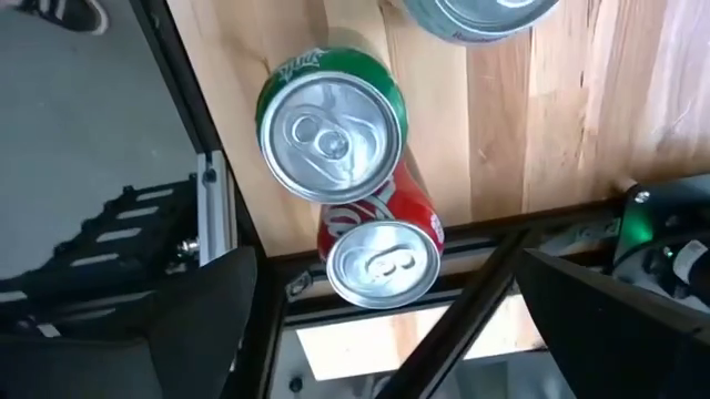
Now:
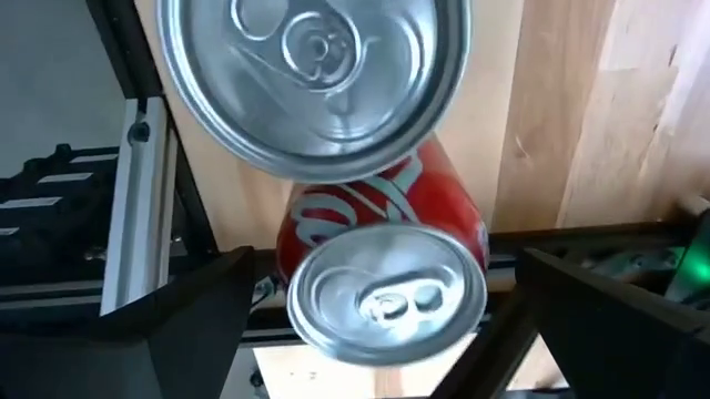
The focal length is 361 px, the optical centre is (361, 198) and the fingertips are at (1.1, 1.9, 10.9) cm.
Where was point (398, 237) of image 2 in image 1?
[384, 228]
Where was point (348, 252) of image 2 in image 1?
[358, 238]
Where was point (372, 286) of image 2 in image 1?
[373, 257]
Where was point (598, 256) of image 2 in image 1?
[552, 231]
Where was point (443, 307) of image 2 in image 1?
[416, 266]
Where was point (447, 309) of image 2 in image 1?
[419, 267]
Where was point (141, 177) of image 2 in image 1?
[215, 211]
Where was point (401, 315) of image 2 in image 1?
[392, 272]
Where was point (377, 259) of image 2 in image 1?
[374, 241]
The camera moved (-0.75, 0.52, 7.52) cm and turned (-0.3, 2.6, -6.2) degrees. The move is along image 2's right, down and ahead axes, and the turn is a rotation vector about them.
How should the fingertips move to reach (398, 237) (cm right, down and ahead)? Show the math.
In image 1: (384, 228)
Lens distortion: small
Corrected for the turn = (384, 228) rotated by (0.3, -2.6, 6.2) degrees = (364, 227)
Parallax in x = 364 − 398 = -34 px
Pixels from centre = 364 − 361 = 3 px
Depth = (focal length × move right − pixels from centre × move ahead) ÷ parallax = (361 × (-0.75) − 3 × 7.52) ÷ (-34) = (-270.75 − 22.56) ÷ (-34) = -293.31 ÷ (-34) = 8.6 cm
Right of the camera = (x − centre x) × depth ÷ focal length = (398 − 361) × 8.6 ÷ 361 = 0.9 cm
Down from the camera = (y − centre y) × depth ÷ focal length = (237 − 198) × 8.6 ÷ 361 = 0.9 cm
From the fingertips = (right, down, depth) − fingertips = (0.9, 0.9, 8.6) − (1.1, 1.9, 10.9) = (-0.2, -1.0, -2.3) cm
Would closing now pinch that exact spot? maybe
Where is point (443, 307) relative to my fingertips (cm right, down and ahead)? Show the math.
In image 1: (416, 266)
Lens distortion: small
Corrected for the turn = (416, 266) rotated by (0.3, -2.6, 6.2) degrees = (392, 268)
Parallax in x = 392 − 443 = -51 px
Pixels from centre = 392 − 361 = 31 px
Depth = (focal length × move right − pixels from centre × move ahead) ÷ parallax = (361 × (-0.75) − 31 × 7.52) ÷ (-51) = (-270.75 − 233.12) ÷ (-51) = -503.87 ÷ (-51) = 9.9 cm
Right of the camera = (x − centre x) × depth ÷ focal length = (443 − 361) × 9.9 ÷ 361 = 2.2 cm
Down from the camera = (y − centre y) × depth ÷ focal length = (307 − 198) × 9.9 ÷ 361 = 3.0 cm
From the fingertips = (right, down, depth) − fingertips = (2.2, 3.0, 9.9) − (1.1, 1.9, 10.9) = (1.1, 1.1, -1.0) cm
Would closing now pinch that exact spot? yes
